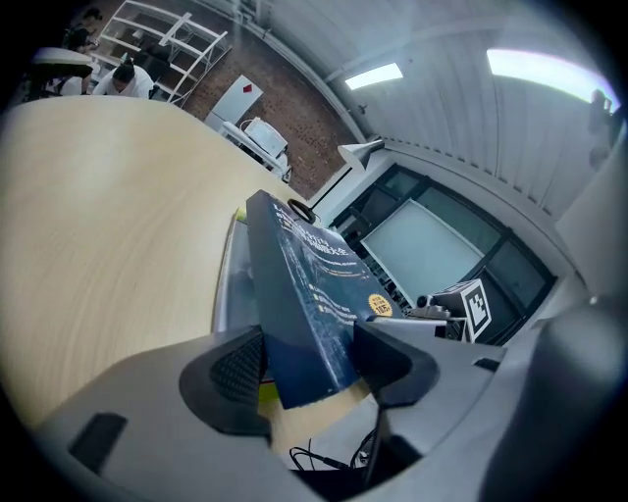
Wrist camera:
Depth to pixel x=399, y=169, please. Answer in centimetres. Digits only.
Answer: 278.6
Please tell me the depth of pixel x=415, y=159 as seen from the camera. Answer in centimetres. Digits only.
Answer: 215.4
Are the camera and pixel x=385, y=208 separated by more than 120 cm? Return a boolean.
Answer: true
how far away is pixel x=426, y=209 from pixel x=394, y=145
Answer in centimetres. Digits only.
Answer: 162.4
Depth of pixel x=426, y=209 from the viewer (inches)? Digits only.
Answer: 82.4
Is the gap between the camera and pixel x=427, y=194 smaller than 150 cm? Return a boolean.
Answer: false
